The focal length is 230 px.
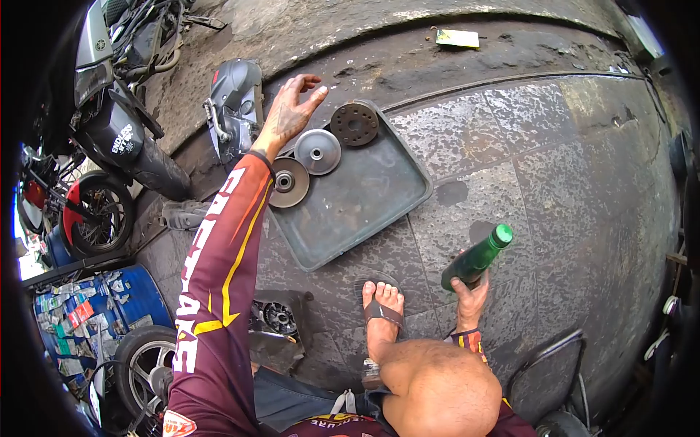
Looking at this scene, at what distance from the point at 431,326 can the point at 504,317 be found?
0.215 meters

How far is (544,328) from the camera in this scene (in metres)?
0.446

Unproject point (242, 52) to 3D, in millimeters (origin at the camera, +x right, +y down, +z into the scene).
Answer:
(-460, -642, 604)

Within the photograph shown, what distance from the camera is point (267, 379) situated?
37.7 centimetres

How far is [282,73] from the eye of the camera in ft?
1.898

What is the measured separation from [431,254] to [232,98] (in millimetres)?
700

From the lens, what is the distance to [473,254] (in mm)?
310

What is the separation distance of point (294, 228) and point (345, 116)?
0.298 m

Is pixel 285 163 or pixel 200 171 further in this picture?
pixel 200 171

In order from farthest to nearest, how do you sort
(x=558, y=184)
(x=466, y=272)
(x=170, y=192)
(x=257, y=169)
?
(x=170, y=192), (x=558, y=184), (x=466, y=272), (x=257, y=169)

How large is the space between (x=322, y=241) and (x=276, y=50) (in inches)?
26.02

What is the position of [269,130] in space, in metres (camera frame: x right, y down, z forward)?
(-0.130, -0.123, 0.284)

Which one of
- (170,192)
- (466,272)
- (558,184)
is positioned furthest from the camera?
(170,192)

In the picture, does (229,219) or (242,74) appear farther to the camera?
(242,74)

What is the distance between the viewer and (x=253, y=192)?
271mm

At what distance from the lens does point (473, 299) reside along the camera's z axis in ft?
1.153

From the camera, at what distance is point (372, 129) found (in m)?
0.470

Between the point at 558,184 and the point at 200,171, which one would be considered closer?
the point at 558,184

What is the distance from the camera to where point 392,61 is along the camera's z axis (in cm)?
54.2

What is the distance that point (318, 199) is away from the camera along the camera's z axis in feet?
1.789

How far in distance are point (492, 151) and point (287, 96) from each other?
0.459m

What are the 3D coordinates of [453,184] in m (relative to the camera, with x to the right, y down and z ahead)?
(0.212, -0.074, 0.483)

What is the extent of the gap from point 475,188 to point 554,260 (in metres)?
0.324
